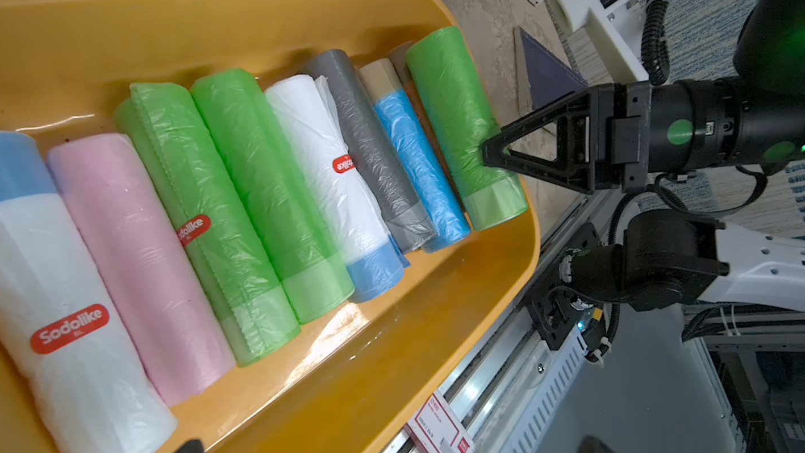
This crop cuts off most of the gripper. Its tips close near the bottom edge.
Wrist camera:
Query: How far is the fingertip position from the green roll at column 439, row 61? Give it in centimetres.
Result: 26.0 cm.
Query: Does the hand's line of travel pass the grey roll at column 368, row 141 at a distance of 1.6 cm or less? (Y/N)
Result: N.
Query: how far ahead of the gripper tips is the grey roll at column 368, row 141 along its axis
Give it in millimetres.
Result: 211 mm.
